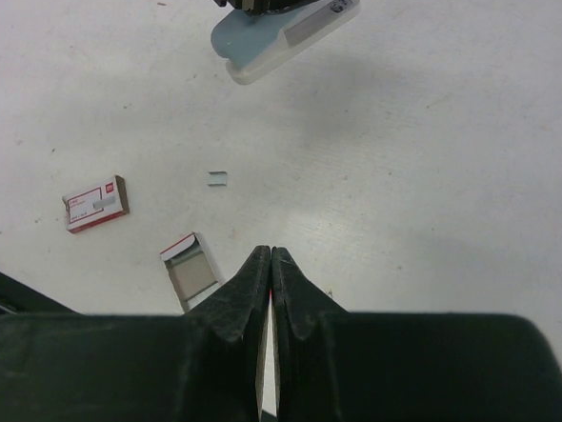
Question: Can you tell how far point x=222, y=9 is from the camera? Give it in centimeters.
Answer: ~40.3 centimeters

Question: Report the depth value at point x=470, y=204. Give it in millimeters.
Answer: ~302 millimeters

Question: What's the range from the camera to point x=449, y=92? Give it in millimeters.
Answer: ~326 millimeters

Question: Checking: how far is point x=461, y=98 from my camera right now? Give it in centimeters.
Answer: ~32.2 centimeters

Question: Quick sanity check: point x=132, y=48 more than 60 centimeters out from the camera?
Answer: No

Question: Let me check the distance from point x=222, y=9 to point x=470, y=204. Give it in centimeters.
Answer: ~32.1 centimeters

